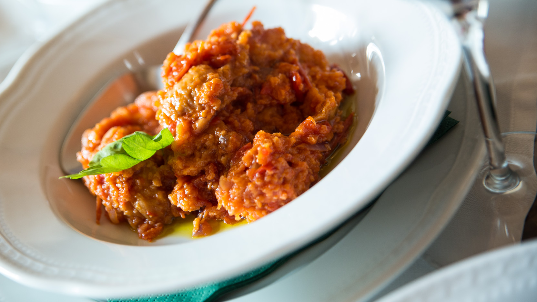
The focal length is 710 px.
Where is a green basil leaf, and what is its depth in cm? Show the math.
Pixel: (125, 153)
Edge pixels: (60, 178), (171, 133)
Size in the image = √((171 − 60)² + (178 − 133)²) = 120 px
Real size ≈ 5.4 cm
Distance = focal length × real size / size in the image = 710 × 5.4 / 120 = 32.0 cm
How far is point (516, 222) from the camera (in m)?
0.272
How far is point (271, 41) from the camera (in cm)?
35.9
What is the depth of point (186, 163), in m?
0.331
